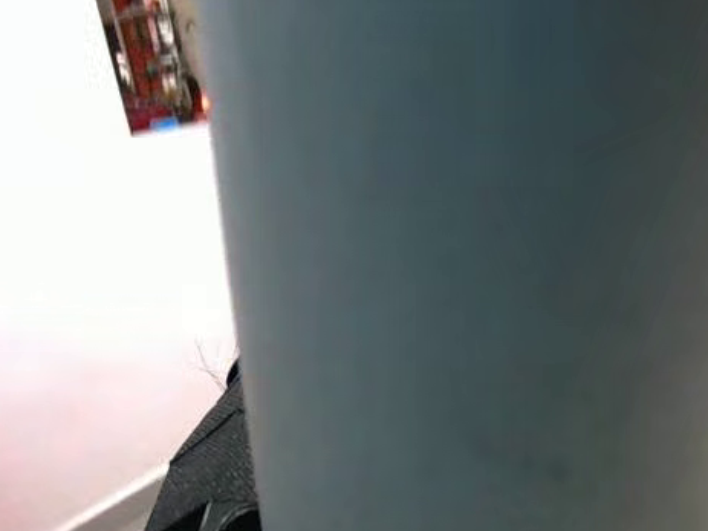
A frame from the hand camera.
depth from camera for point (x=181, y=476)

~7.1 cm

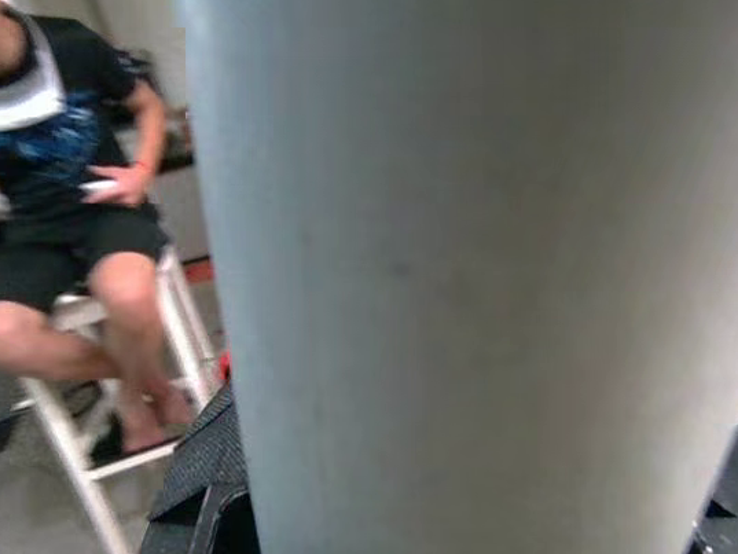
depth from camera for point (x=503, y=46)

~3.7 cm

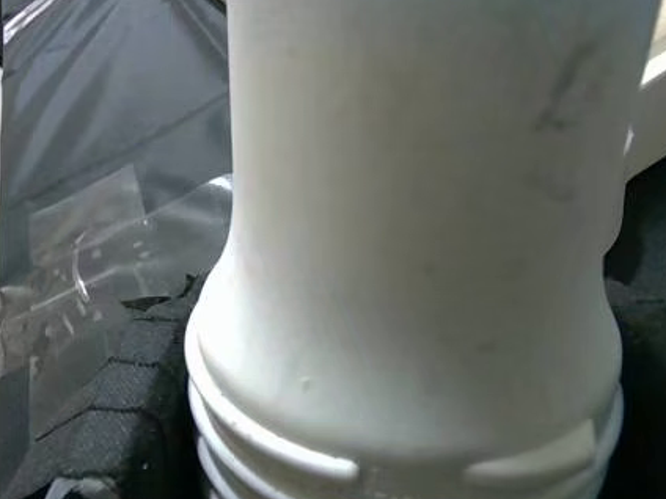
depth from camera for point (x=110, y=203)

~29.9 cm

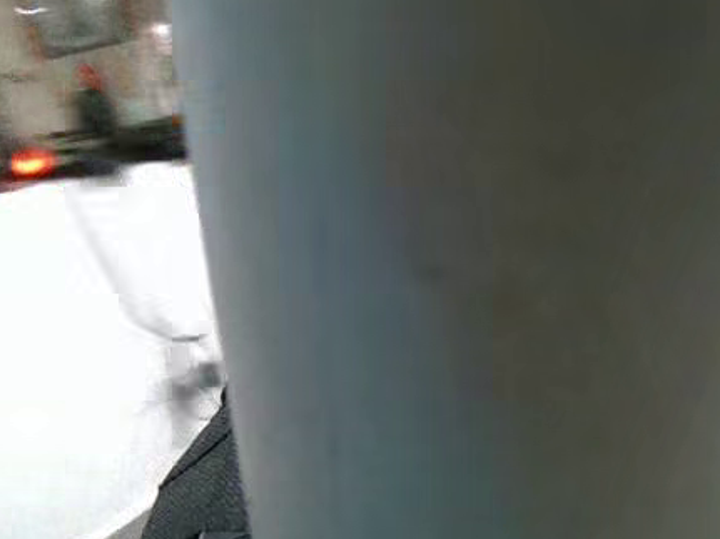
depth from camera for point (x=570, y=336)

~4.4 cm

